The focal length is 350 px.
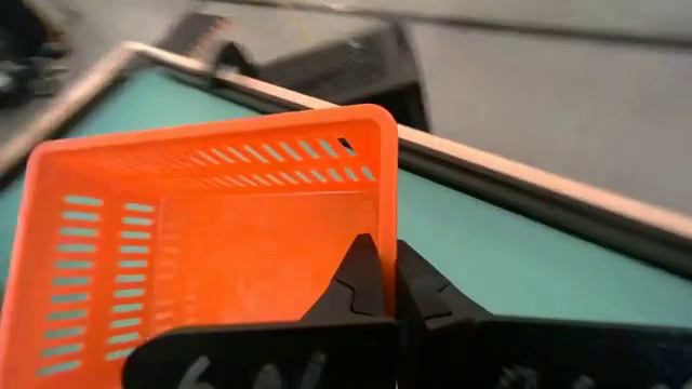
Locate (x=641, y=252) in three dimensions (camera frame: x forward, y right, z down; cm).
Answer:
(21.5, 17.9, 3.5)

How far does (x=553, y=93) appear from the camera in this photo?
1.226 m

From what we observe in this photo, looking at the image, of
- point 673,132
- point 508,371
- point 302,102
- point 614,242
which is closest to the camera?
point 508,371

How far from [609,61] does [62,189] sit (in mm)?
1573

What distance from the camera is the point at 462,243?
0.839 feet

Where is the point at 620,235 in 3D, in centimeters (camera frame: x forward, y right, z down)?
(22.2, 17.0, 2.5)

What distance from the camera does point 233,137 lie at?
120 millimetres

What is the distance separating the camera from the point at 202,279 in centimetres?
17.0

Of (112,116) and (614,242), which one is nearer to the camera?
(614,242)

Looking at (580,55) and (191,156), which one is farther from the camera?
(580,55)

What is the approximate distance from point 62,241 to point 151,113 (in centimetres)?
37.7

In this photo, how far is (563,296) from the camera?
0.717 feet

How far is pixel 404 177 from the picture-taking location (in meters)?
0.299

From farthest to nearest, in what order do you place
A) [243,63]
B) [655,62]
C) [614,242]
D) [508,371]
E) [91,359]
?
[655,62], [243,63], [614,242], [91,359], [508,371]

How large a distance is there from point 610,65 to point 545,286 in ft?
4.495

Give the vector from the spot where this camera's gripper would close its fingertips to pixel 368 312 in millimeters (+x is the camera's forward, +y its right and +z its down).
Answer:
(-45, -8, 3)

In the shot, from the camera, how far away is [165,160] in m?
0.141

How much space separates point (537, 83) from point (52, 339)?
4.779 feet

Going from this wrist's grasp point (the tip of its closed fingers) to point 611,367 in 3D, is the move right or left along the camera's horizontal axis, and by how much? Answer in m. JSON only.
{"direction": "right", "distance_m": 0.018}

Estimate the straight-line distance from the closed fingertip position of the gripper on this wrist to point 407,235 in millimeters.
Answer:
166

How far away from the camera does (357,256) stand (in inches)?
3.58

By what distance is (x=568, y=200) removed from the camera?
0.240 m

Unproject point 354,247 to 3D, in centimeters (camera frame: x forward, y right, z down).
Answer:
(9.7, 0.0, 1.4)

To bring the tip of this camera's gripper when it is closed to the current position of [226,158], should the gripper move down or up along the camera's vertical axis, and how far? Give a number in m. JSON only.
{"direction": "up", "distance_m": 0.033}

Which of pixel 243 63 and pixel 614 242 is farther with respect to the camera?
pixel 243 63

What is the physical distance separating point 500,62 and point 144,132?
1.496m

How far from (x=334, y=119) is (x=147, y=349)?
0.081 m
